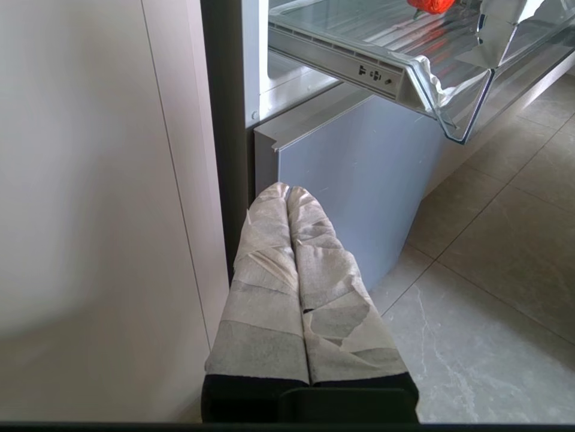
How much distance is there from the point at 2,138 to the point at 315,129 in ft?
1.164

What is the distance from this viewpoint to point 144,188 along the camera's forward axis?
451mm

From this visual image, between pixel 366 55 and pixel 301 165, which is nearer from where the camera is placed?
pixel 366 55

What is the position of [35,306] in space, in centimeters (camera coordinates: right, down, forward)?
(-28.5, 10.2, 41.4)

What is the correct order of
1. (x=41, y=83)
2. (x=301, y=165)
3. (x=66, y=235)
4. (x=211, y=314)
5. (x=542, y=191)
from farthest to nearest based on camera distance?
(x=542, y=191) > (x=211, y=314) > (x=301, y=165) > (x=66, y=235) > (x=41, y=83)

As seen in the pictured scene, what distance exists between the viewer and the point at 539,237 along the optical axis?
4.966ft

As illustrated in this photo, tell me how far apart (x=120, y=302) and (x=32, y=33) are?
0.354 metres

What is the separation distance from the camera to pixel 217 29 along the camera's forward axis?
43.5 centimetres

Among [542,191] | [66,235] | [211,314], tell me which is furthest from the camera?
[542,191]

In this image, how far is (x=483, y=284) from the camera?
135.1cm

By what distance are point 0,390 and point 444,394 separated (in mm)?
1041

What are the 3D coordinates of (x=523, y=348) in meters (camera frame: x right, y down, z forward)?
(0.683, 0.387, 1.196)

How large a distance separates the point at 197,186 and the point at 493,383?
3.391 ft

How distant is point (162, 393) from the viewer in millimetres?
760

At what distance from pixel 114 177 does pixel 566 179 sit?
6.275 feet

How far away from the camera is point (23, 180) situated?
1.094 feet

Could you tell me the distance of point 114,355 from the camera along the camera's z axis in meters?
0.572

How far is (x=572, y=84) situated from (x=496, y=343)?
1844mm

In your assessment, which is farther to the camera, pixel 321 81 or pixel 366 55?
pixel 321 81

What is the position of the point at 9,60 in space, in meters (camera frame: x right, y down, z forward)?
(-0.213, -0.119, 0.280)

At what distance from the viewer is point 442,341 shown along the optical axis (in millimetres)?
1198

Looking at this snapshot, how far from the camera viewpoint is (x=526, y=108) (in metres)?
2.136
